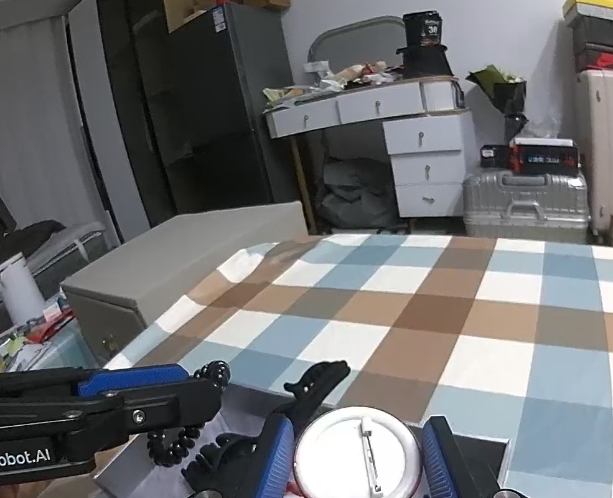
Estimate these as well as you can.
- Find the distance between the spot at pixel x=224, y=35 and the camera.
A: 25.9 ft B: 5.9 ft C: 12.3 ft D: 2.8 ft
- B
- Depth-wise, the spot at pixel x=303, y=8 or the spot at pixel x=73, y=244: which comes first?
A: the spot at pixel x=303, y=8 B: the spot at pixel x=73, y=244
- B
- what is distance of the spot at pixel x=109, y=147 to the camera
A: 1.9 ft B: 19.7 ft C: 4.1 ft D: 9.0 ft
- D
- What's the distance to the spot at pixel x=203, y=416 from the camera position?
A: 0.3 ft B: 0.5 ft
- B
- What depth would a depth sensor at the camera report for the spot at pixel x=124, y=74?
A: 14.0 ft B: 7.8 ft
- B
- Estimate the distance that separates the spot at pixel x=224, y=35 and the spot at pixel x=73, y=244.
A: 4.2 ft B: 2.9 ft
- A
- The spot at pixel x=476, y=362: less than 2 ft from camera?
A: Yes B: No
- A
